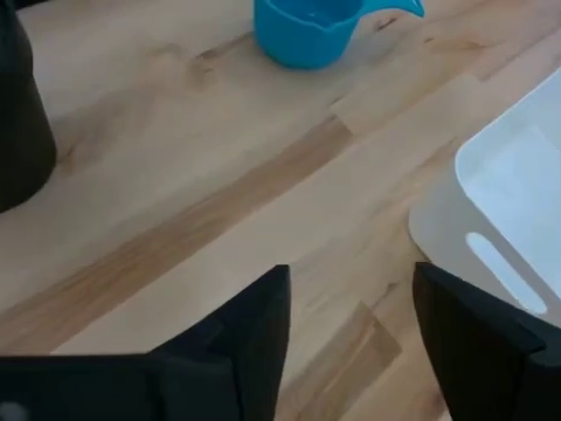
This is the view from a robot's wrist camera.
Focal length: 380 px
How far must I translate sideways so my jaws align with the white basket at <546, 221> (cm)? Answer in a sentence. To be in line with the white basket at <546, 221>, the fingertips should slide 18.5 centimetres right.
How far is the white basket at <546, 221> in front of your fingers, counting only the direction they point (cm)? Answer in a sentence. The along-axis distance from the fingertips to the white basket at <546, 221> works out to 20.4 centimetres.
